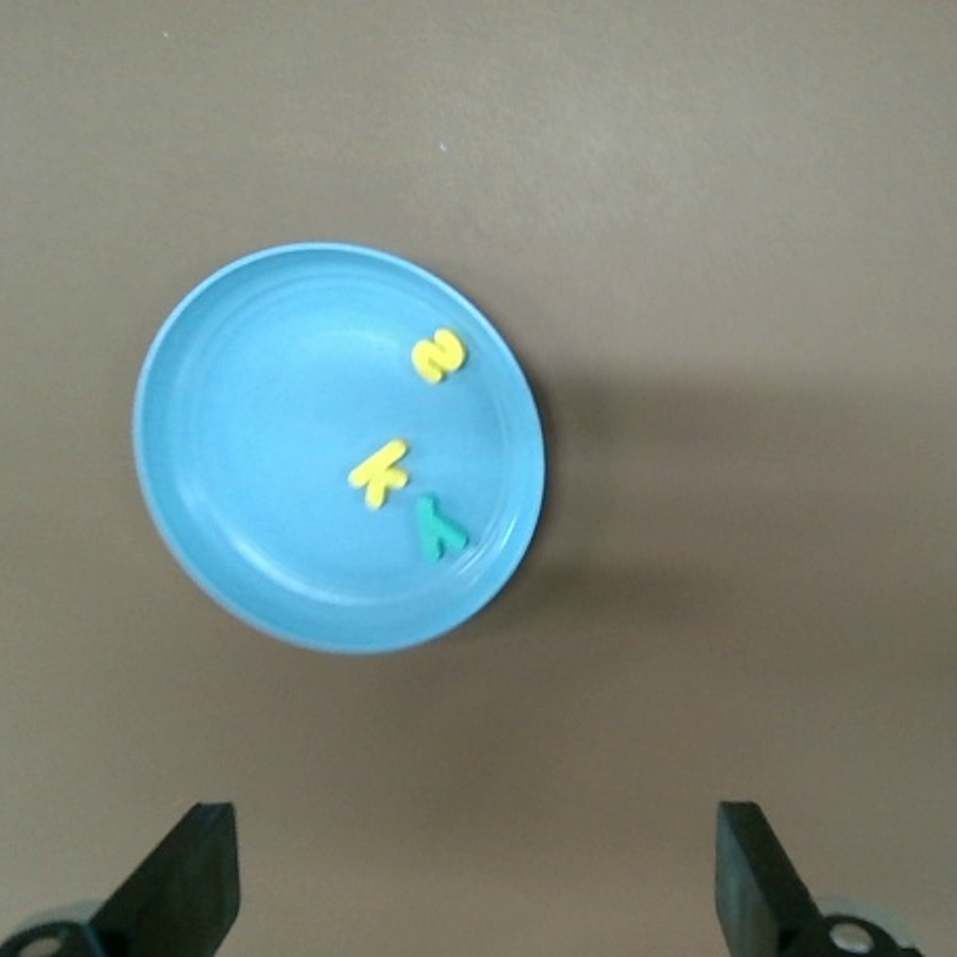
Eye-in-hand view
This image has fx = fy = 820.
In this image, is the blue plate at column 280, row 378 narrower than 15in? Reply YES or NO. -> YES
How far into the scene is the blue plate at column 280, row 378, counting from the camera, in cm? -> 39.0
